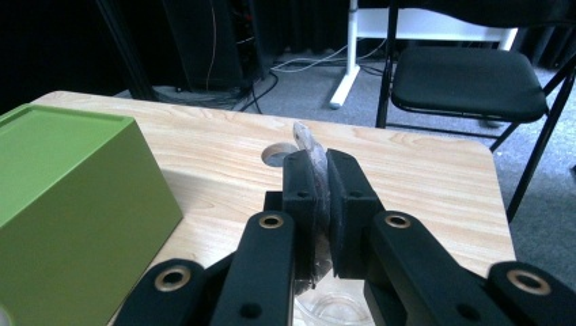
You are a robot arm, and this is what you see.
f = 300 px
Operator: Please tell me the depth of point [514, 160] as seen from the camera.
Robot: 1154 mm
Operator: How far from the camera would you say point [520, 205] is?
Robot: 987 mm
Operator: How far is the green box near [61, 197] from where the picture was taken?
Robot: 192 mm
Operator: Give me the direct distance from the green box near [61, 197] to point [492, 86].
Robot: 932 mm
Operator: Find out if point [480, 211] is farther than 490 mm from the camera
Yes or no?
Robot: No
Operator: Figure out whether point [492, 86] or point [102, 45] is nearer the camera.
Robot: Point [492, 86]
